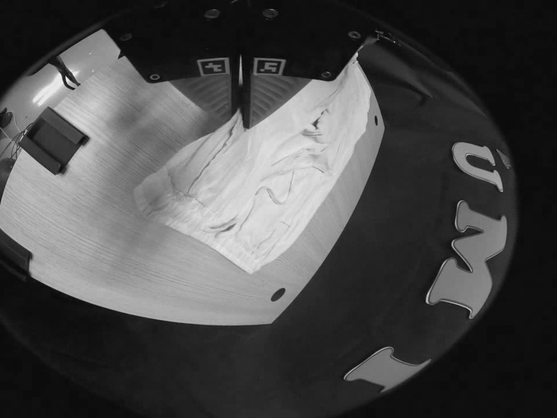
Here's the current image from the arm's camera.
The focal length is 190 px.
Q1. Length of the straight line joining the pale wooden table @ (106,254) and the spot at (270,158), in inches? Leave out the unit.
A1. 11

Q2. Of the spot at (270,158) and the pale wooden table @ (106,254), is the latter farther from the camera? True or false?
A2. false

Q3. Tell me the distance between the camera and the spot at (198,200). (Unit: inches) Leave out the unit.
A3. 8

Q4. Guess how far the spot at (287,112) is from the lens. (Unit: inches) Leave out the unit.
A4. 11

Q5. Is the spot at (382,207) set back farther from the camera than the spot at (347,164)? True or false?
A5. true

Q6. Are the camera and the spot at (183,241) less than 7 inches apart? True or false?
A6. false

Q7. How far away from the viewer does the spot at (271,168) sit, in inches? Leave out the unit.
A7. 11

